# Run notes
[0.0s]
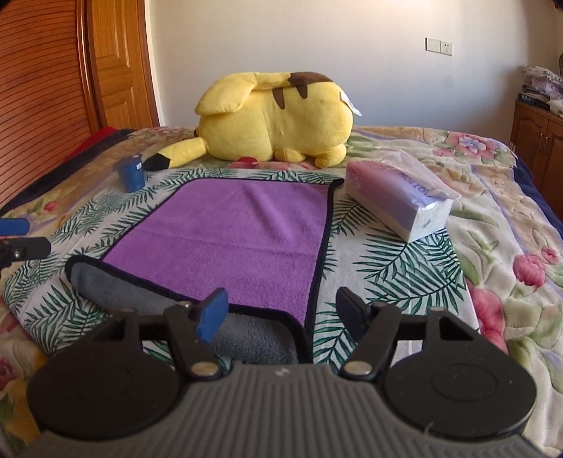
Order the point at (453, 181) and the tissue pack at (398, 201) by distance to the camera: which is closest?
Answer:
the tissue pack at (398, 201)
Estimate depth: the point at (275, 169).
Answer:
approx. 51.1 centimetres
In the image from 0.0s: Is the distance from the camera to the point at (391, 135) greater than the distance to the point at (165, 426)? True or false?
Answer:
true
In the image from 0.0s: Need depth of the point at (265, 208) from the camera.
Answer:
approx. 37.9 centimetres
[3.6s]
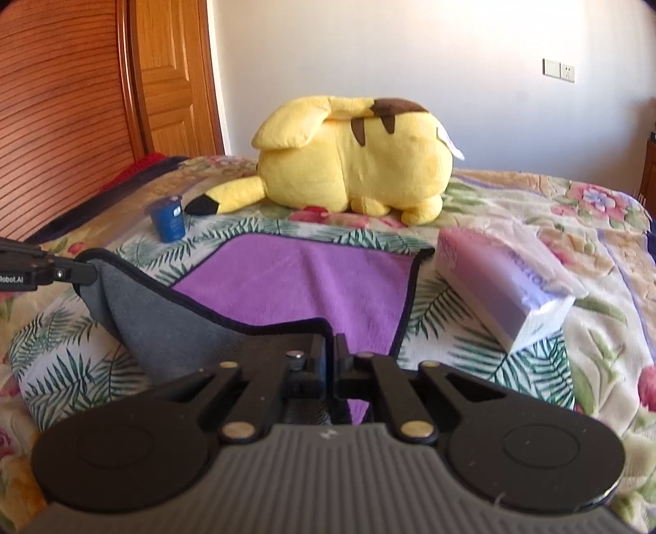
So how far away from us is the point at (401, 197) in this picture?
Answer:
approx. 50.5 centimetres
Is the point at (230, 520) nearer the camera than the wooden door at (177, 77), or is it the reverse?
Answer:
the point at (230, 520)
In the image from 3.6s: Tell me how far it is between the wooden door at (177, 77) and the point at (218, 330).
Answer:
approx. 175.0 centimetres
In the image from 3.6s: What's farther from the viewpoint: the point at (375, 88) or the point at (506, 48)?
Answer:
the point at (375, 88)
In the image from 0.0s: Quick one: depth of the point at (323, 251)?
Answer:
approx. 30.3 centimetres
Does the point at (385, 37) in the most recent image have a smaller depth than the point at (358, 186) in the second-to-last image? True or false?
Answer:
false
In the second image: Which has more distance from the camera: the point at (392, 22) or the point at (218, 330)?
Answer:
the point at (392, 22)
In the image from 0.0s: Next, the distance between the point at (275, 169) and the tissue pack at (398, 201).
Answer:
approx. 27.2 centimetres
